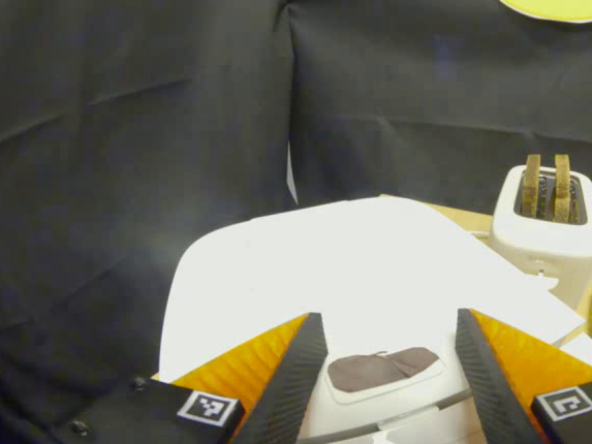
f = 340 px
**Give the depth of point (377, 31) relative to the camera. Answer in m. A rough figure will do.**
0.62 m

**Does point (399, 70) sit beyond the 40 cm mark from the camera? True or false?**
true

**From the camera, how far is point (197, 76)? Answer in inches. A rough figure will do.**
27 in

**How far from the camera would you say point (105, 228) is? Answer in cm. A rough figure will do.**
68 cm

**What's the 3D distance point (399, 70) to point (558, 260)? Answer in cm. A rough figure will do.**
58 cm

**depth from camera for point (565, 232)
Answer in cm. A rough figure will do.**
27 cm

